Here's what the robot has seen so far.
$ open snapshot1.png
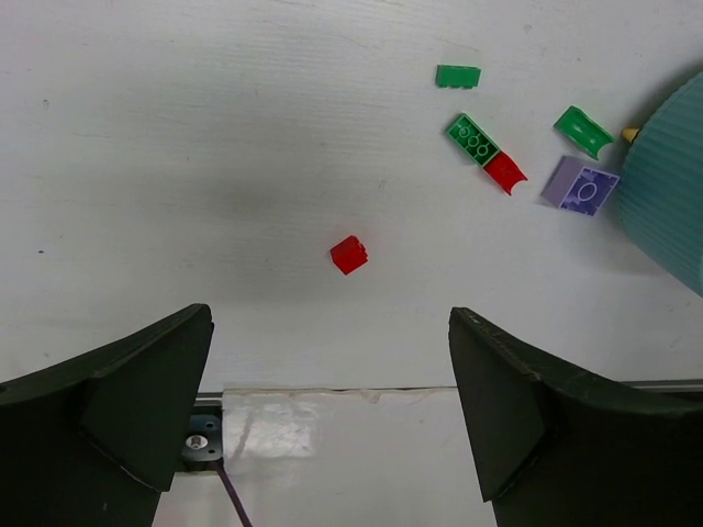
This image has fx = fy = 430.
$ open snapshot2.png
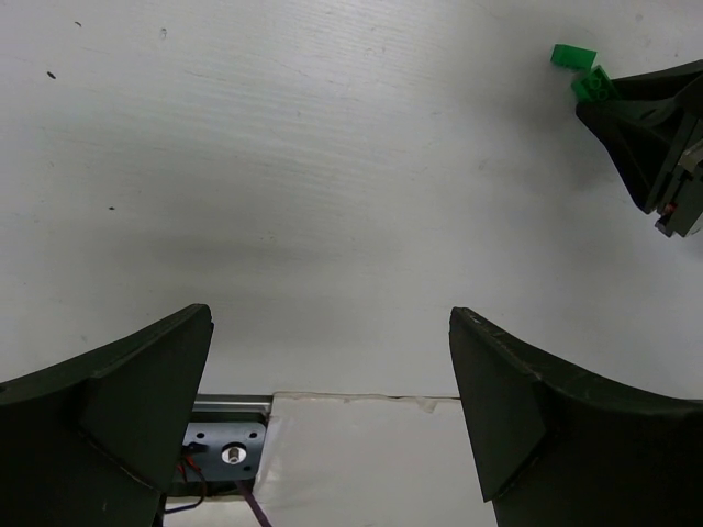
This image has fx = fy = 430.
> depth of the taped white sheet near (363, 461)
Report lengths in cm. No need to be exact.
39
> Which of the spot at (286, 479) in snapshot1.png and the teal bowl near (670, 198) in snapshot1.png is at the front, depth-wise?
teal bowl near (670, 198) in snapshot1.png
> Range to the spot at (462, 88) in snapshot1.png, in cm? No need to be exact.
26
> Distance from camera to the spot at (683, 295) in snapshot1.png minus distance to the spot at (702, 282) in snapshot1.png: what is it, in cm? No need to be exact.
15
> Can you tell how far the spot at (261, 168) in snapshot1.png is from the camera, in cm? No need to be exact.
27
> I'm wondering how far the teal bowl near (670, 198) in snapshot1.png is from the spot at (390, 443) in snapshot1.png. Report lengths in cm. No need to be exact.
33
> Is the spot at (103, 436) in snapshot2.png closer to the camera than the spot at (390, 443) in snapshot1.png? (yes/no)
Yes
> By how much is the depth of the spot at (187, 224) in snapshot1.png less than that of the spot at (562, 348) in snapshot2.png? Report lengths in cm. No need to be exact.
10
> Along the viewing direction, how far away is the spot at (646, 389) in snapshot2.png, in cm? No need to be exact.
44
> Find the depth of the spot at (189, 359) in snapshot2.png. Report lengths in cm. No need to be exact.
13
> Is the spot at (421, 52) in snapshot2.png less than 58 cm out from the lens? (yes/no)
Yes
